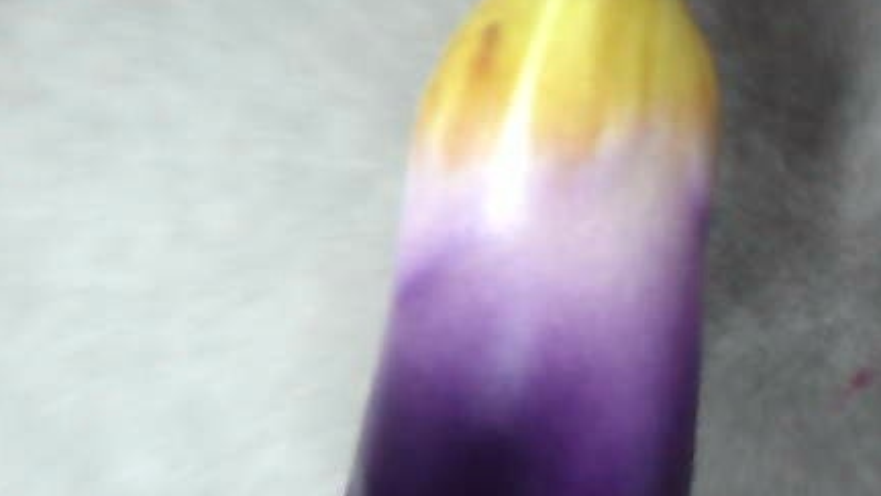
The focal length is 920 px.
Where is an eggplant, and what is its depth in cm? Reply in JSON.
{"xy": [533, 472], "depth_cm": 8.4}
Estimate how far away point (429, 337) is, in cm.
8.9
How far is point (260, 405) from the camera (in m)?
0.166
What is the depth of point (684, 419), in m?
0.092
